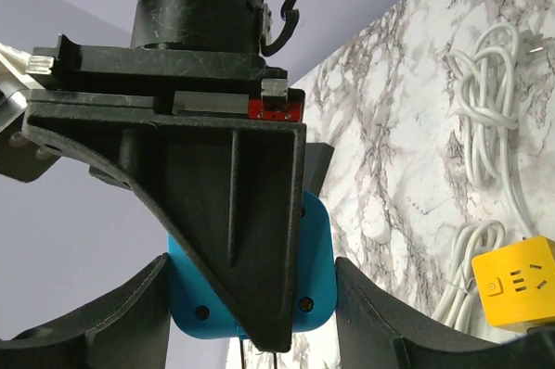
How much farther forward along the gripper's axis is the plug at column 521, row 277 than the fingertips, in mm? 60mm or so.
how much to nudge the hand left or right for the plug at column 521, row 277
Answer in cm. Close to 19.5cm right.
